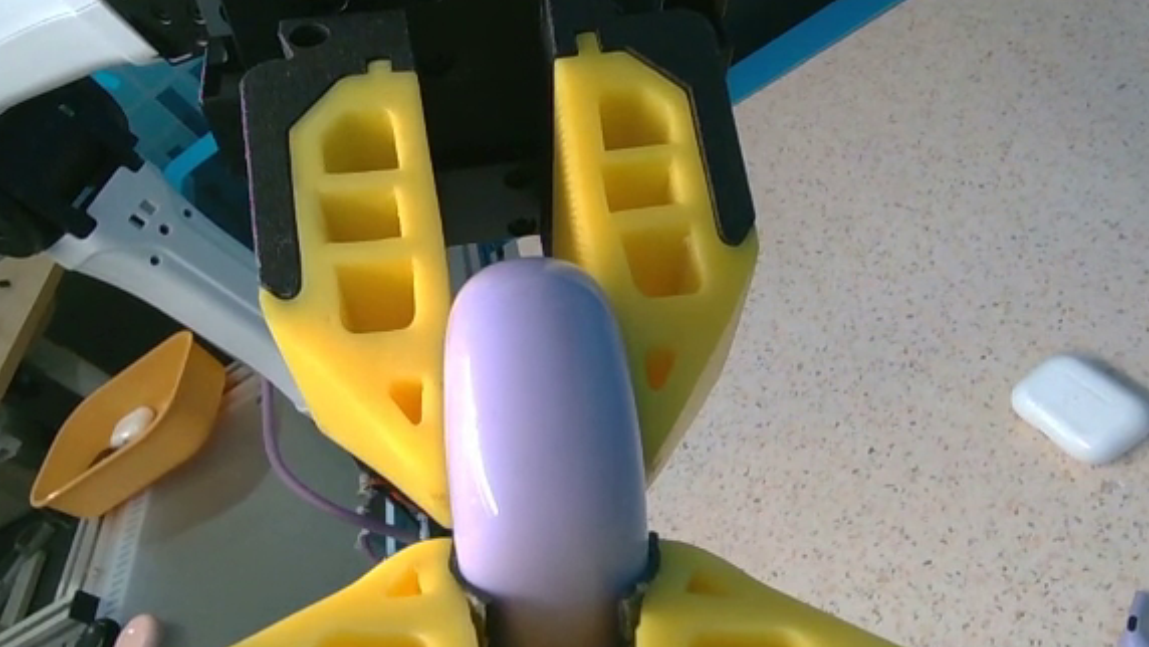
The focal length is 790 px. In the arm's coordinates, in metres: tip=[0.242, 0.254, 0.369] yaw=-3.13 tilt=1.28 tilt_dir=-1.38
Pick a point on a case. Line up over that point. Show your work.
Case: pixel (1085, 410)
Spot straight below the gripper: (561, 591)
Offset right in the picture ≈ 0.114 m
Offset up in the picture ≈ 0.197 m
Picture right, in the arm's axes = (cos(yaw), sin(yaw)) = (cos(-3.13), sin(-3.13)) = (-1.000, -0.012)
Picture up, in the arm's axes = (-sin(yaw), cos(yaw)) = (0.012, -1.000)
Move = offset right × picture right + offset up × picture up = 0.114 × (-1.000, -0.012) + 0.197 × (0.012, -1.000) = (-0.112, -0.198) m
Target = tip + move = (0.242, 0.254) + (-0.112, -0.198) = (0.130, 0.056) m
Distance to move = √((-0.112)² + (-0.198)²) = 0.227 m
Lined up to begin with (within 0.02 m)? 0.227 ≥ 0.02, so no
